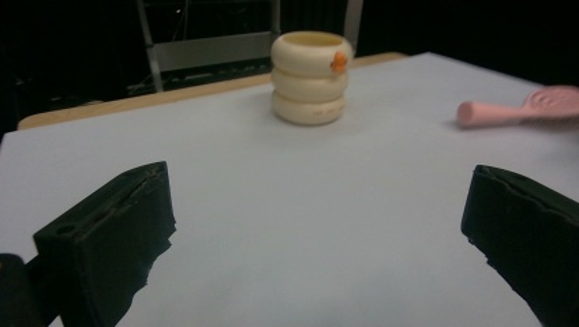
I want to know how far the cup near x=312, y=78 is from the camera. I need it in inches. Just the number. 13.9
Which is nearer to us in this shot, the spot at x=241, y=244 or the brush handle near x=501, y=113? spot at x=241, y=244
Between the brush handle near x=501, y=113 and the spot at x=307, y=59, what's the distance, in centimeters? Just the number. 26.8
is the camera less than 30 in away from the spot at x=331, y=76 Yes.
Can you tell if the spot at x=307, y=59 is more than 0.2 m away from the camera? Yes.
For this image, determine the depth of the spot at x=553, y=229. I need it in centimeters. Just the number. 6.5
